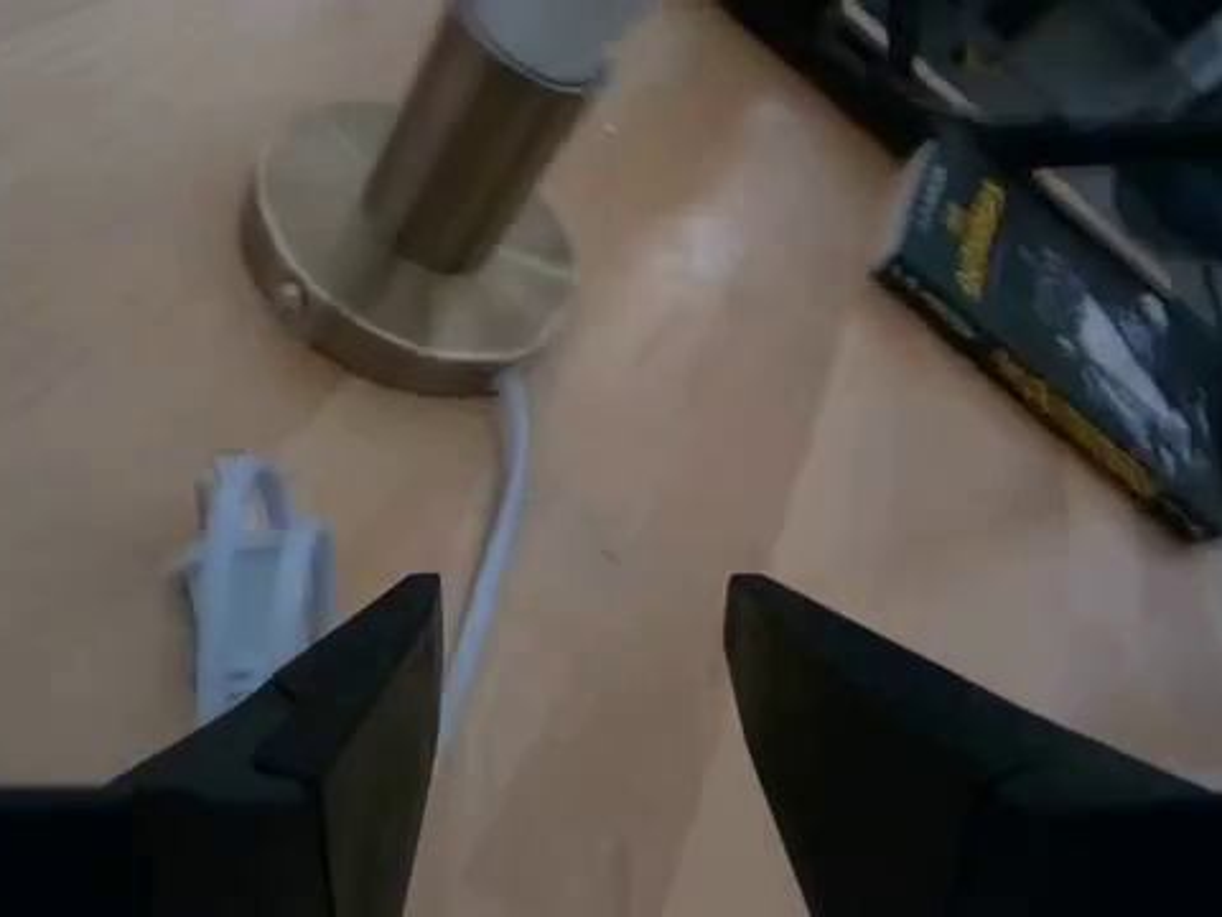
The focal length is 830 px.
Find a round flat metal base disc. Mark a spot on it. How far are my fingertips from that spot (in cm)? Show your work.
Where the fingertips would meet: pixel (581, 611), depth ≈ 11.0 cm
Round flat metal base disc: pixel (411, 245), depth ≈ 21.4 cm
Forward = object depth − fingertip depth = 21.4 − 11.0 = 10.4 cm
Right of the fingertips ≈ -3.5 cm
Down from the fingertips ≈ -7.6 cm
Distance = √(forward² + right² + down²) = √(10.4² + (-3.5)² + (-7.6)²) = 13.3 cm
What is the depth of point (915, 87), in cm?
47.7
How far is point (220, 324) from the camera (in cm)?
20.3
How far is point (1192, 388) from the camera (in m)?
0.438
